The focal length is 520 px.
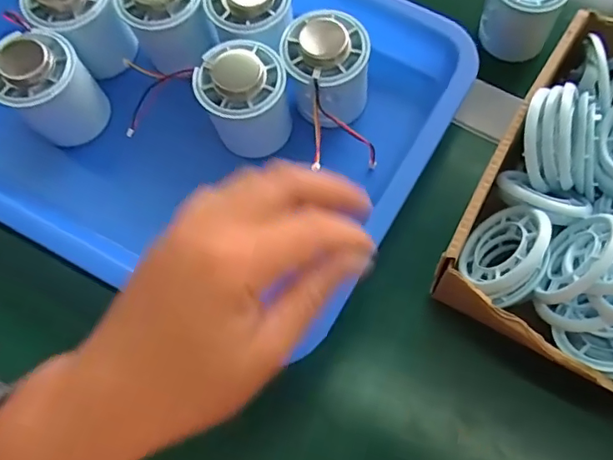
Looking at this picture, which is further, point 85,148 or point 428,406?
point 85,148

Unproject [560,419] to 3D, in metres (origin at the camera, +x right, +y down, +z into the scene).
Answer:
(0.163, 0.122, 0.309)

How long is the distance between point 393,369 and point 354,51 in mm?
199

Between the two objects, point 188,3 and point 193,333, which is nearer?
point 193,333

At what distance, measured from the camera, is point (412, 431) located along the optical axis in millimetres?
300

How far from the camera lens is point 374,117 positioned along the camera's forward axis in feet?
1.241

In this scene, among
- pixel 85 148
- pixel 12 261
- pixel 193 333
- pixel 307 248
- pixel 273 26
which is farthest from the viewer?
pixel 12 261

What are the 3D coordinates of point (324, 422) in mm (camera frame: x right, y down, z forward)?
(12, 117, 309)

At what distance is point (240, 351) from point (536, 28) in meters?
0.302

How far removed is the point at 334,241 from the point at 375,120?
0.582ft

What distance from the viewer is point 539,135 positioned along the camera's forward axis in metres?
0.276

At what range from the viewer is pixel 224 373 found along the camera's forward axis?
206mm

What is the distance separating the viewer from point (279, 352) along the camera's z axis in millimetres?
221

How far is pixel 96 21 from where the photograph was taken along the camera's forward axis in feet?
1.209

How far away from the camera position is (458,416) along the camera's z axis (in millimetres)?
298

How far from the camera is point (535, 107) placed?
27.5 cm

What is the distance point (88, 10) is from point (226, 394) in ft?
0.899

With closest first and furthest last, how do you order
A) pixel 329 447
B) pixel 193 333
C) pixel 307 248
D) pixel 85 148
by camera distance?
pixel 193 333, pixel 307 248, pixel 329 447, pixel 85 148

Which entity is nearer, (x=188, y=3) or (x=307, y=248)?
(x=307, y=248)

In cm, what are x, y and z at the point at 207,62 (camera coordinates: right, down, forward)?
(-5.8, -10.1, 33.7)

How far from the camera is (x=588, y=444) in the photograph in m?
0.303

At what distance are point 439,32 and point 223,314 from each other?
0.259 metres

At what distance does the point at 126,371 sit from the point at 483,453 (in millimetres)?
203
